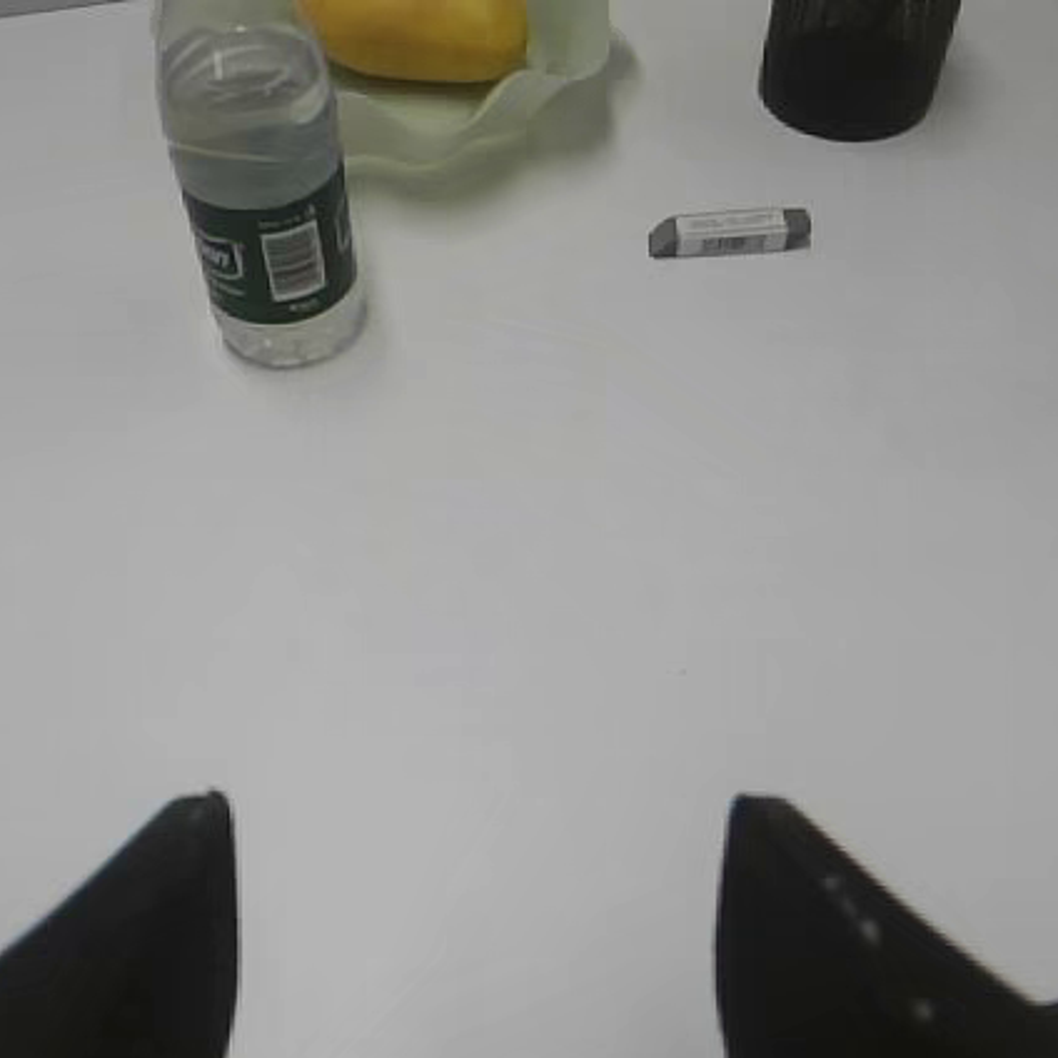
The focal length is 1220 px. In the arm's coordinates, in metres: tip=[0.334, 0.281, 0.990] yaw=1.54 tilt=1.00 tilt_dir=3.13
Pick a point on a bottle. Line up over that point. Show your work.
Bottle: pixel (243, 81)
Where the gripper would land: below the picture
Gap right in the picture ≈ -0.074 m
Gap up in the picture ≈ 0.319 m
Picture right, in the arm's axes = (cos(yaw), sin(yaw)) = (cos(1.54), sin(1.54)) = (0.031, 1.000)
Picture up, in the arm's axes = (-sin(yaw), cos(yaw)) = (-1.000, 0.031)
Move = gap right × picture right + gap up × picture up = -0.074 × (0.031, 1.000) + 0.319 × (-1.000, 0.031) = (-0.321, -0.064) m
New position = tip + move = (0.334, 0.281) + (-0.321, -0.064) = (0.013, 0.217) m
Length of the move = √((-0.321)² + (-0.064)²) = 0.327 m
Lined up before moving (within 0.02 m)? 0.327 ≥ 0.02, so no
